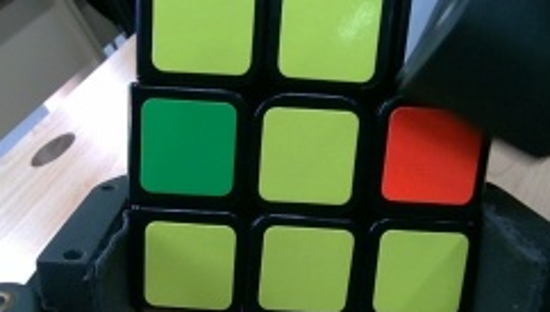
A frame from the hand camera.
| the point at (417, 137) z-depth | 84 mm |
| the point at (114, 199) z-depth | 91 mm |
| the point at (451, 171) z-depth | 86 mm |
